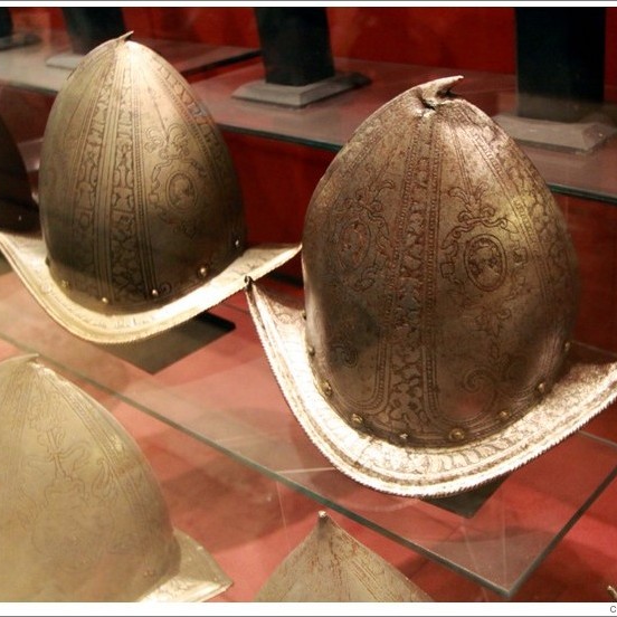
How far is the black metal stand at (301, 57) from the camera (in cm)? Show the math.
Opposite edges: (240, 85), (367, 84)
Physical size ≈ 19.0 cm
Size in the image = sqrt((367 - 240)^2 + (85 - 84)^2) = 127 px
Focal length ≈ 900 px
Distance from the camera = focal length * physical size / size in the image = 900 * 19.0 / 127 = 134.6 cm
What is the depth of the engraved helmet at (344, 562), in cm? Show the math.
Opposite edges: (255, 601), (432, 601)
Physical size ≈ 17.6 cm
Size in the image = 432 - 255 = 177 px
Distance from the camera = focal length * physical size / size in the image = 900 * 17.6 / 177 = 89.5 cm
